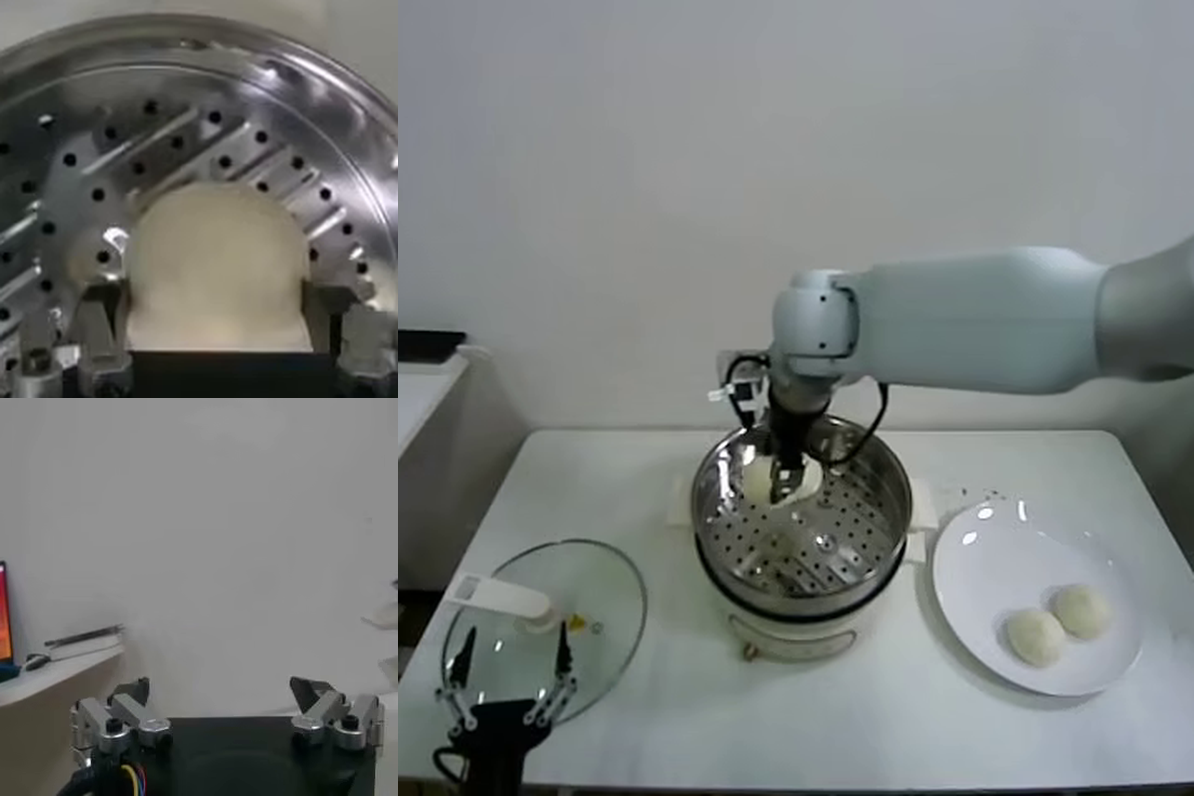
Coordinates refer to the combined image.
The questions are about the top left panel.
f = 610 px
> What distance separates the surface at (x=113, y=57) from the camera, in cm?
Approximately 28.5 cm
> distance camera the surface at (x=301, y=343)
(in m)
Approximately 0.236 m
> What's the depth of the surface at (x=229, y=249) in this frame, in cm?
Approximately 23.3 cm
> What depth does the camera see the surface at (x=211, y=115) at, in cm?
Approximately 32.4 cm
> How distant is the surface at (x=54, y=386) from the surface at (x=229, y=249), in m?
Approximately 0.099 m
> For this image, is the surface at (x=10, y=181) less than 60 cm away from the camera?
Yes
